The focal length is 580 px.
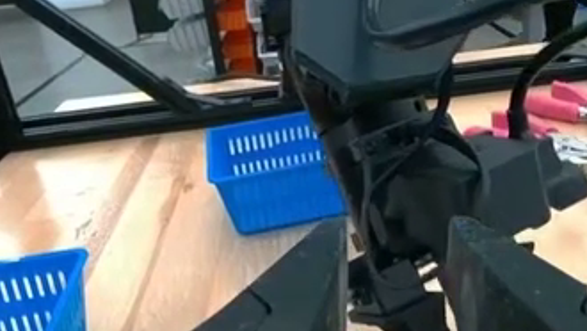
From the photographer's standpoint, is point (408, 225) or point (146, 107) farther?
point (146, 107)

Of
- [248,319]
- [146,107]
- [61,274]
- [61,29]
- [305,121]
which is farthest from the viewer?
[146,107]

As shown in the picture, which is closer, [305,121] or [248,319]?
[248,319]

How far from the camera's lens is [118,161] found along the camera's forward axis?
2.094ft

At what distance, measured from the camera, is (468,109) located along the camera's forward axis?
63.2 centimetres

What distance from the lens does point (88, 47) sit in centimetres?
66.0

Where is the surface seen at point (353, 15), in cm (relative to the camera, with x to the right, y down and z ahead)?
(2.1, -5.2, 19.7)

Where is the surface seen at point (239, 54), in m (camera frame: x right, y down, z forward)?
(-0.249, -0.527, 2.737)

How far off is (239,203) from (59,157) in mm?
322

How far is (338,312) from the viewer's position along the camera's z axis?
0.09 metres

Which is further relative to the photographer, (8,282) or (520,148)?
(8,282)

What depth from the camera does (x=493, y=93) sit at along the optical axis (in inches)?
26.34

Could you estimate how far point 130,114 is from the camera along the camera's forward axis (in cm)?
71.8

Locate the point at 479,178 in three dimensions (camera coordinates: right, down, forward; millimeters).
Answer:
(71, 5, 214)

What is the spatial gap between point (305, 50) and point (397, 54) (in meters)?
0.03

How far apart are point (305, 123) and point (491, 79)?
0.28 m

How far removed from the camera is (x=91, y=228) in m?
0.51

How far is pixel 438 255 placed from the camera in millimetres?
237

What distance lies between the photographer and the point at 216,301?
0.39 m

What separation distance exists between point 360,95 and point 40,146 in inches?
23.68

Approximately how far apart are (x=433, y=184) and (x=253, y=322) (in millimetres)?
167

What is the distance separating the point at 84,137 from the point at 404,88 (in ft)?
1.89

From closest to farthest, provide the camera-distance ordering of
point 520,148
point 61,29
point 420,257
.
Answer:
point 520,148
point 420,257
point 61,29
